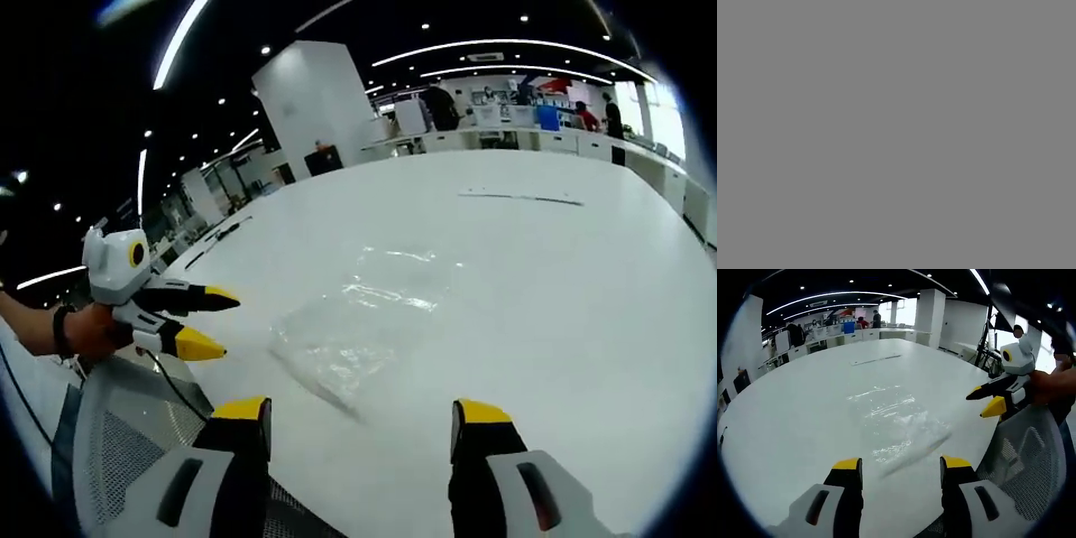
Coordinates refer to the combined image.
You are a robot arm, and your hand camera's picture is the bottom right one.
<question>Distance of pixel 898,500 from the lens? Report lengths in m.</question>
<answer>0.13m</answer>
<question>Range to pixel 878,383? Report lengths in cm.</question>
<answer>38cm</answer>
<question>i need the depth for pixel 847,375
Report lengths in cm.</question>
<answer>42cm</answer>
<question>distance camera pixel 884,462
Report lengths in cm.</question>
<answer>18cm</answer>
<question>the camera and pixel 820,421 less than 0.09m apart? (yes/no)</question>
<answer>no</answer>
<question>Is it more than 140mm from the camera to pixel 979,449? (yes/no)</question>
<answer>yes</answer>
